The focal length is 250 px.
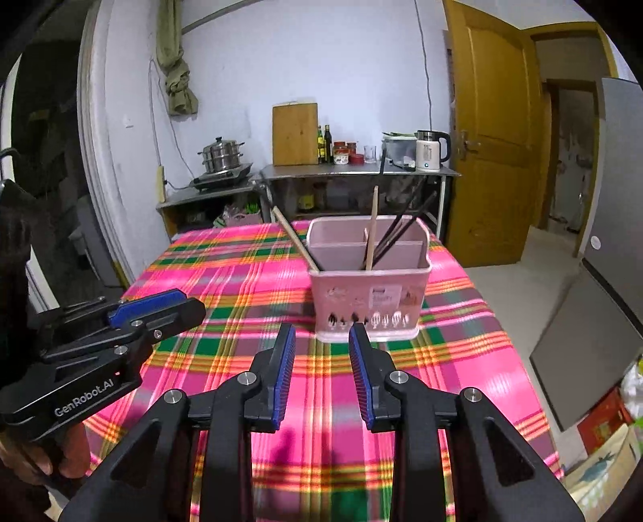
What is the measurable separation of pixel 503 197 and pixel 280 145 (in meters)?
1.619

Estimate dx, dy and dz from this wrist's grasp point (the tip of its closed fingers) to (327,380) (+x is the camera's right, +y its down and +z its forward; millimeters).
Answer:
(7, 96, 149)

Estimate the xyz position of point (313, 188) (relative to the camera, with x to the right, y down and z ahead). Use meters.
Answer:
(-0.046, -0.552, 1.615)

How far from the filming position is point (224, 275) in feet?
1.623

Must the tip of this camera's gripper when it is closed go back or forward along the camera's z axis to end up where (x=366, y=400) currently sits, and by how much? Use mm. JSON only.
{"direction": "back", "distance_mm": 56}

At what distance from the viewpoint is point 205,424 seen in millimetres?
64

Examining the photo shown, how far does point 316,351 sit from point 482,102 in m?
1.667

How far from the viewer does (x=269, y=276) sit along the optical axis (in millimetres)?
477

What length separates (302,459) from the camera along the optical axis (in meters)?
0.194

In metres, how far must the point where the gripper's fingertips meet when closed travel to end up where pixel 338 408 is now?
0.166

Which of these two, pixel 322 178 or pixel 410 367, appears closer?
pixel 410 367

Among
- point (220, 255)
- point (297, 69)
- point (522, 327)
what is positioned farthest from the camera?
point (297, 69)

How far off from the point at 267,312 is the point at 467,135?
1.511m

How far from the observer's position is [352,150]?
1.539m

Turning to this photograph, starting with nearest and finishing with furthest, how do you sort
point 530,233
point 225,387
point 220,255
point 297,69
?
point 225,387, point 220,255, point 297,69, point 530,233

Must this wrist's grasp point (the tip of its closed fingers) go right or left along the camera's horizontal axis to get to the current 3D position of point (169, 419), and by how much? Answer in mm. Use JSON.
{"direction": "left", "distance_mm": 48}

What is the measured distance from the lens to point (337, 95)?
137.7 centimetres

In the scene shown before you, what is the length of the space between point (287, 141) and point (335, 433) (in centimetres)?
168.3

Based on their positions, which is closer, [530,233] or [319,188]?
[319,188]

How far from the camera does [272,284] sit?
451mm

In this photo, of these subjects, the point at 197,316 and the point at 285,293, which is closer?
the point at 197,316

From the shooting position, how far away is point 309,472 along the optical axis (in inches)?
7.16

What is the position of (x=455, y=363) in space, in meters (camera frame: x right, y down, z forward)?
(0.176, 0.121, 0.271)

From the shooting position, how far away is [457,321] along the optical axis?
33.0cm

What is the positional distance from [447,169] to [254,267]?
131.1 cm

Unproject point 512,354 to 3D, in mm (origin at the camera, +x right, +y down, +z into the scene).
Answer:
(274, 120, 258)

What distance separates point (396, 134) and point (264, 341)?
1.491 m
